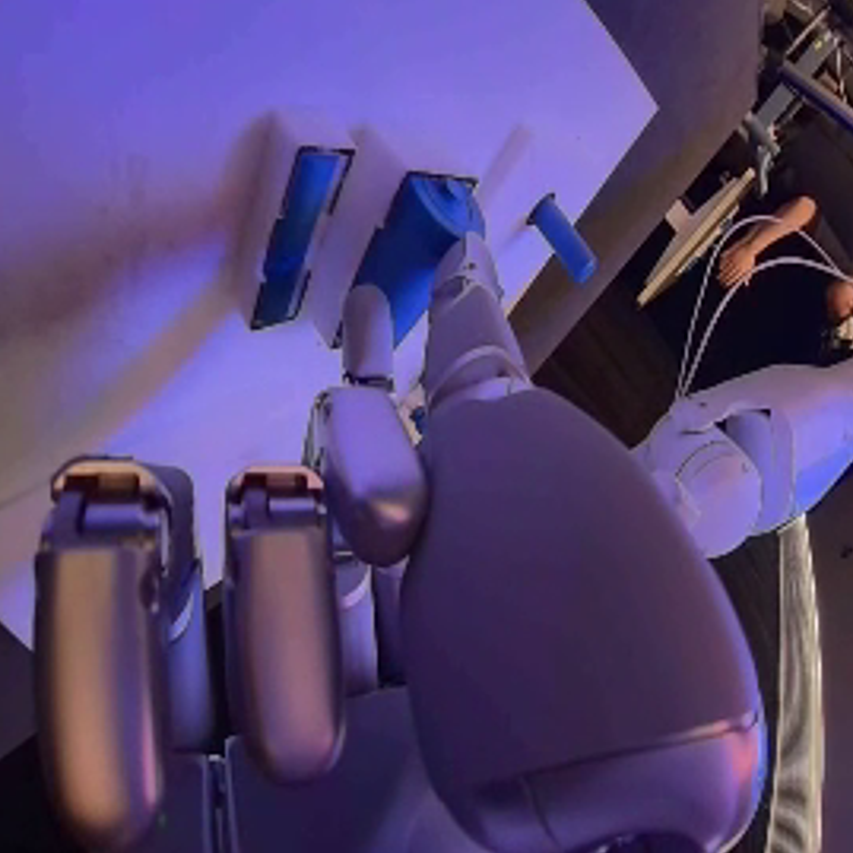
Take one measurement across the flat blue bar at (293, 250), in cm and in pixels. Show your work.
Physical size ≈ 5.3 cm
Edge pixels: (268, 326), (327, 149)
Size in the image = √((327 - 268)² + (326 - 149)²) = 187 px
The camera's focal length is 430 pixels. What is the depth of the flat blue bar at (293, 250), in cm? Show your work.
Distance = focal length × physical size / size in the image = 430 × 5.3 / 187 = 12.2 cm
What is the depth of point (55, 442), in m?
0.105
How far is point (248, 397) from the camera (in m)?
0.177
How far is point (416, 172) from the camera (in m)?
0.118
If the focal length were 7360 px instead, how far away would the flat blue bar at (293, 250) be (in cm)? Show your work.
Distance = focal length × physical size / size in the image = 7360 × 5.3 / 187 = 208.6 cm
